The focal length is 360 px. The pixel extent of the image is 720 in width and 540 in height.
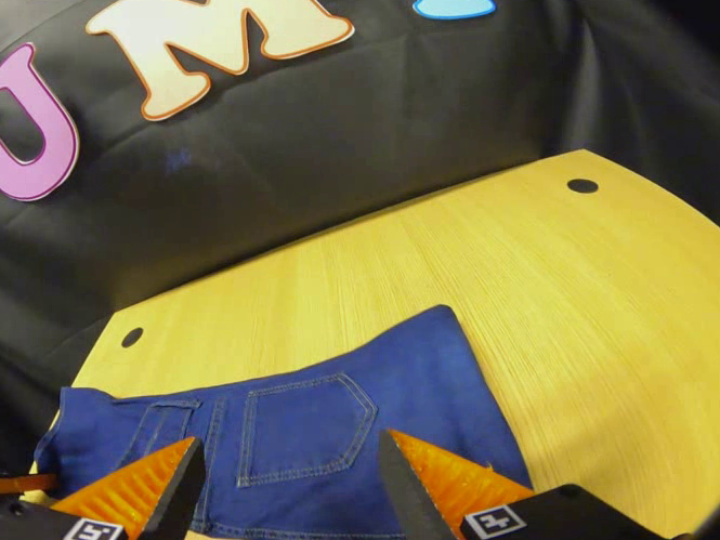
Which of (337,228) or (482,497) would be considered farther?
(337,228)

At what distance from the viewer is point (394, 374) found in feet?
0.965

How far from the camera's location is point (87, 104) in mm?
383

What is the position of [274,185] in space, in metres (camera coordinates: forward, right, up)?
(0.555, -0.138, 0.163)

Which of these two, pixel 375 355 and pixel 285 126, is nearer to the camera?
pixel 375 355

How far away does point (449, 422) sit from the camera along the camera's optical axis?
0.238m

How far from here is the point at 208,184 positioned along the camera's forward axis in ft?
1.736

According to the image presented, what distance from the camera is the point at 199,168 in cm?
50.9

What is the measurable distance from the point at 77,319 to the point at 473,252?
0.853 meters

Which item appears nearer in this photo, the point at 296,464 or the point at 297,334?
the point at 296,464

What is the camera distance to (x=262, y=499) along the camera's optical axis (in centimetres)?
21.5

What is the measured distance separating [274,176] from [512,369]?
47.0 centimetres

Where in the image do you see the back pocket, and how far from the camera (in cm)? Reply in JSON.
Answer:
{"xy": [302, 427], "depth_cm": 27.3}

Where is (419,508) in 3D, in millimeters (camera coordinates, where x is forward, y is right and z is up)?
(85, 24, -84)

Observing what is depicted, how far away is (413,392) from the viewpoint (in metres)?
0.273

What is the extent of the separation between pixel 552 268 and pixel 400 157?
1.082 ft

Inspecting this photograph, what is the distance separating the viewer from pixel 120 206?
50.4 centimetres

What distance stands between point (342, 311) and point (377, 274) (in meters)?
0.080
